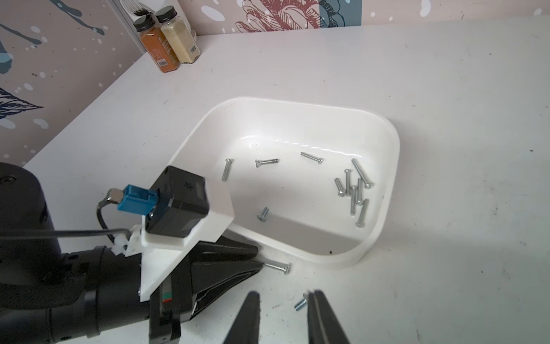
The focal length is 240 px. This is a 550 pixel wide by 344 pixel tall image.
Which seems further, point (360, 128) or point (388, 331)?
point (360, 128)

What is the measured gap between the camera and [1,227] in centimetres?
11.4

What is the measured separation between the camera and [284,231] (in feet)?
0.90

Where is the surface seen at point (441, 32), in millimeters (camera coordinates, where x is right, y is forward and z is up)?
(303, 418, 237)

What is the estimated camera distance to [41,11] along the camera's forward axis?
54.2 cm

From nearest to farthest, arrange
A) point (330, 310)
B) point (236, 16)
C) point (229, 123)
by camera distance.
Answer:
point (330, 310) → point (229, 123) → point (236, 16)

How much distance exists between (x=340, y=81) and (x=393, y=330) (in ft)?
1.11

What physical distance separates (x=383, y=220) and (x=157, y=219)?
0.17 metres

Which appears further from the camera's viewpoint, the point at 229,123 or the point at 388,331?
the point at 229,123

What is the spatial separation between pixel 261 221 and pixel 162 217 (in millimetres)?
156

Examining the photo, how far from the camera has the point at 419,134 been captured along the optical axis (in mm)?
307

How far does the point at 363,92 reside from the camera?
14.81 inches

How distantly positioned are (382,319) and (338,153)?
17.9cm

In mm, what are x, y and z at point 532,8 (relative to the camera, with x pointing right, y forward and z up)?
(432, 380, 256)

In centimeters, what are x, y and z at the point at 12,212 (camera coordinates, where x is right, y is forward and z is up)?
(-13.0, 12.1, -1.8)

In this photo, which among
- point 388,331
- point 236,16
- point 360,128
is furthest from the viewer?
point 236,16

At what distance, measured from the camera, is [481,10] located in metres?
0.41

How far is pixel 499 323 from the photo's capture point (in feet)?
0.62

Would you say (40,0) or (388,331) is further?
(40,0)

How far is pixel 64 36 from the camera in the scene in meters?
0.58

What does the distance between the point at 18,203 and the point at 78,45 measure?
688 mm

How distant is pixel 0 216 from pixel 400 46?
0.53 m

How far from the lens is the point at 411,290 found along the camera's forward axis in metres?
0.22
